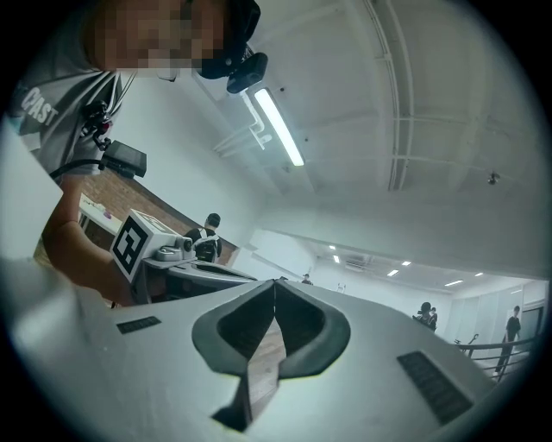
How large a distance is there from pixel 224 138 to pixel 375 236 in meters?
3.627

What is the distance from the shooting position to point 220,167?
2630 millimetres

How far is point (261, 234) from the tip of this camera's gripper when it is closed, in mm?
3542

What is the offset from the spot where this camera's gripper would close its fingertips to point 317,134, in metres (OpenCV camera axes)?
(0.714, -1.538, 1.862)

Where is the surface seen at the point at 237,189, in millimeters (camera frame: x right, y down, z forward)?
(-964, -739, 3059)

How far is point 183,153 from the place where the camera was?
2.007m

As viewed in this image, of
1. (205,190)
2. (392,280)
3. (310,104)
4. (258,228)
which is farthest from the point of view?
(392,280)

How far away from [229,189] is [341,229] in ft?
8.472

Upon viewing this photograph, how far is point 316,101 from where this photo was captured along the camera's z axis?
1.489 meters

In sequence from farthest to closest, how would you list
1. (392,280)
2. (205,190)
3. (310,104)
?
(392,280), (205,190), (310,104)

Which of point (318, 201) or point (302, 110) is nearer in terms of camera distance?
point (302, 110)

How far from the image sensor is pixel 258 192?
355.4 cm

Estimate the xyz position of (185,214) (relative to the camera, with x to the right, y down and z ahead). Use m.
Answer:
(-1.824, -0.103, 2.264)

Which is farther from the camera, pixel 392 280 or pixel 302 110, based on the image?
pixel 392 280

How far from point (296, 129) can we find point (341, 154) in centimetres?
95.1

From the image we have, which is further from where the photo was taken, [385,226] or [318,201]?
[318,201]

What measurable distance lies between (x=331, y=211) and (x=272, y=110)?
2.185 meters

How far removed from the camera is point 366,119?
139.9 centimetres

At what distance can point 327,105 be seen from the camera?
4.874ft

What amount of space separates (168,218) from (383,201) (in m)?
4.208

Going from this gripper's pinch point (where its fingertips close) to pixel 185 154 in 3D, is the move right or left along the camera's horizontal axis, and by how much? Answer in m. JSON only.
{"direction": "left", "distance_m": 1.748}

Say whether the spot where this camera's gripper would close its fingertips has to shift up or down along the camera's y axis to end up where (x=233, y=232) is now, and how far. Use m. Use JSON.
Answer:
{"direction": "down", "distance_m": 0.271}

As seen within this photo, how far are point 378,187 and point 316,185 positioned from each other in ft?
4.577

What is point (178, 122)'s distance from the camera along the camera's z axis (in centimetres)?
174.9

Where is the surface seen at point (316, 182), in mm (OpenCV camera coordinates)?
(941, -897, 3002)

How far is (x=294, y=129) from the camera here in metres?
2.041

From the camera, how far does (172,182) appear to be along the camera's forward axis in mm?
1993
